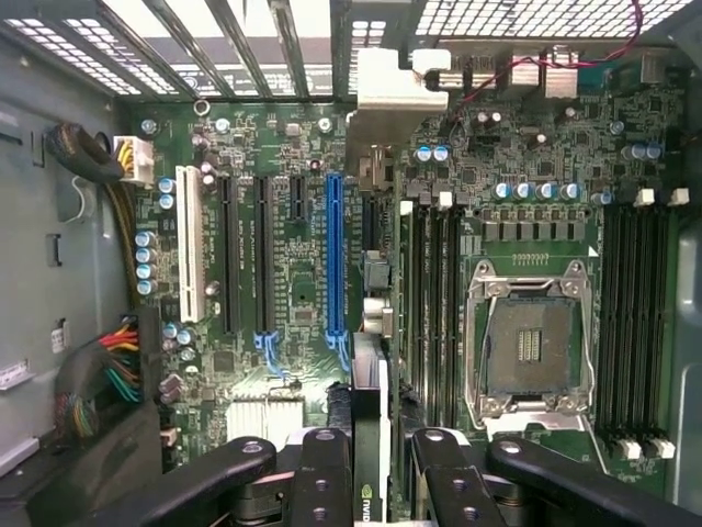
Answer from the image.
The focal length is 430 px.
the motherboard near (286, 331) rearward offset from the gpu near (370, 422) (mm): 128
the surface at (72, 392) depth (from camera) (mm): 186
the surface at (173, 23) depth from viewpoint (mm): 156
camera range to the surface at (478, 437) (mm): 261
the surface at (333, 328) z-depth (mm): 249
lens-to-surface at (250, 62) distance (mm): 193
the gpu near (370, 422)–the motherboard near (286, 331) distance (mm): 135
